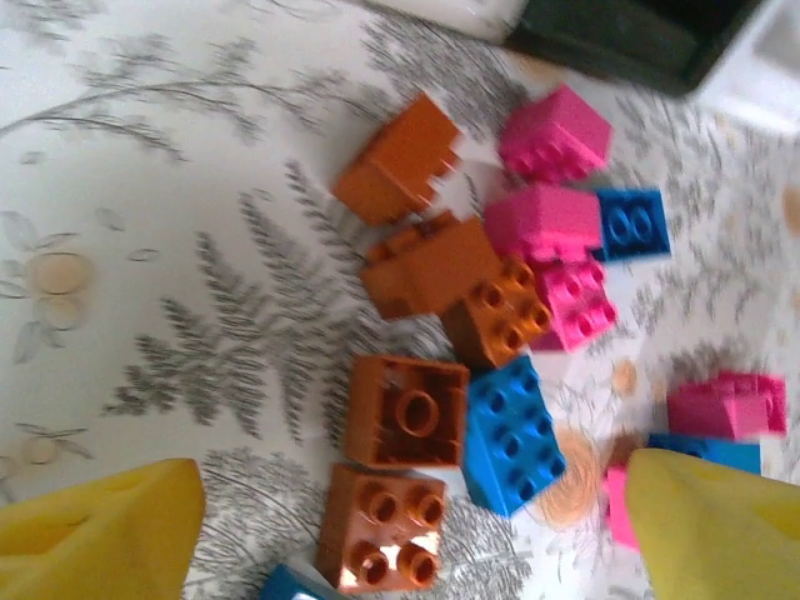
If this photo were printed on clear film and viewed from the back, would the orange lego seen at [384, 186] be on the right or left of the blue lego seen at [513, 455]? Answer in JSON. Answer: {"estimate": "right"}
Reading the picture like a line of English text, which of the orange-brown lego seen at [381, 524] or the blue lego seen at [513, 455] would you reach first? Answer in JSON. Answer: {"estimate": "the orange-brown lego"}
